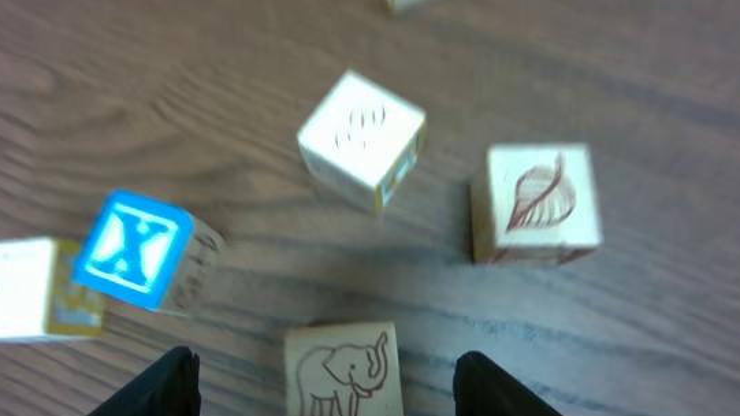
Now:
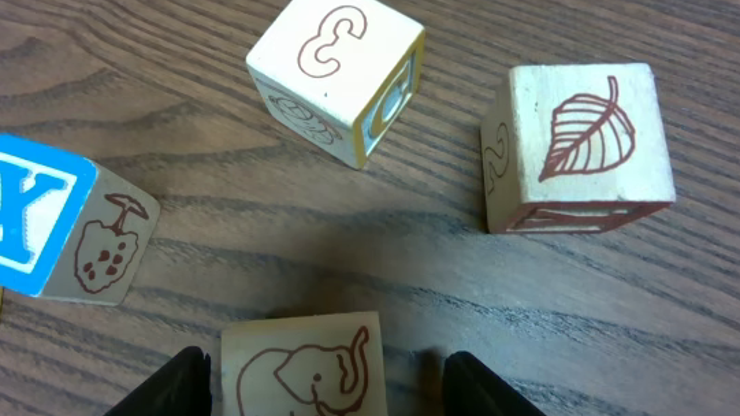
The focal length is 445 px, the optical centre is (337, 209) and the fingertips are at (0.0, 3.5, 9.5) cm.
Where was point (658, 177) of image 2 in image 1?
[589, 230]
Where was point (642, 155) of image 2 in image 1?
[578, 214]
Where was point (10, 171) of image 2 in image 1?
[129, 219]
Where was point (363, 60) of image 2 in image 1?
[382, 141]
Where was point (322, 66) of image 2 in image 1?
[352, 144]
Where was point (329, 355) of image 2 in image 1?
[361, 351]
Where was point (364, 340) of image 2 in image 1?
[384, 341]
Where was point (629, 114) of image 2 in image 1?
[570, 184]
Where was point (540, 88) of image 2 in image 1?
[509, 164]
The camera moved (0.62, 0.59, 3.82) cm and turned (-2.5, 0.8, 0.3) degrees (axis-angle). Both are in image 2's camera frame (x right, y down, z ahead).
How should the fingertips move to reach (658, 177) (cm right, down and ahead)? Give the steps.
Match in image 1: (589, 230)
Lens distortion: small
Corrected for the turn = (589, 230) rotated by (2.5, -0.8, -0.3) degrees = (581, 209)
Parallax in x = 581 - 658 = -77 px
Pixels from centre = 581 - 337 = 244 px
Depth = (focal length * move right - pixels from centre * move ahead) / parallax = (445 * 0.62 - 244 * 3.82) / (-77) = (275.9 - 932.08) / (-77) = -656.18 / (-77) = 8.5 cm
Right of the camera = (x - centre x) * depth / focal length = (658 - 337) * 8.5 / 445 = 6.1 cm
Down from the camera = (y - centre y) * depth / focal length = (177 - 209) * 8.5 / 445 = -0.6 cm
Offset = (right, down, depth) - fingertips = (6.1, -0.6, 8.5) - (0.0, 3.5, 9.5) = (6.1, -4.1, -1.0) cm
Between the fingers? no
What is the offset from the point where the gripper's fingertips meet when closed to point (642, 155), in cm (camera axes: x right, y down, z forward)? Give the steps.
Match in image 1: (578, 214)
Lens distortion: small
Corrected for the turn = (578, 214) rotated by (2.5, -0.8, -0.3) degrees = (570, 193)
Parallax in x = 570 - 642 = -72 px
Pixels from centre = 570 - 337 = 233 px
Depth = (focal length * move right - pixels from centre * move ahead) / parallax = (445 * 0.62 - 233 * 3.82) / (-72) = (275.9 - 890.06) / (-72) = -614.16 / (-72) = 8.5 cm
Right of the camera = (x - centre x) * depth / focal length = (642 - 337) * 8.5 / 445 = 5.8 cm
Down from the camera = (y - centre y) * depth / focal length = (155 - 209) * 8.5 / 445 = -1.0 cm
Offset = (right, down, depth) - fingertips = (5.8, -1.0, 8.5) - (0.0, 3.5, 9.5) = (5.8, -4.5, -1.0) cm
Between the fingers? no
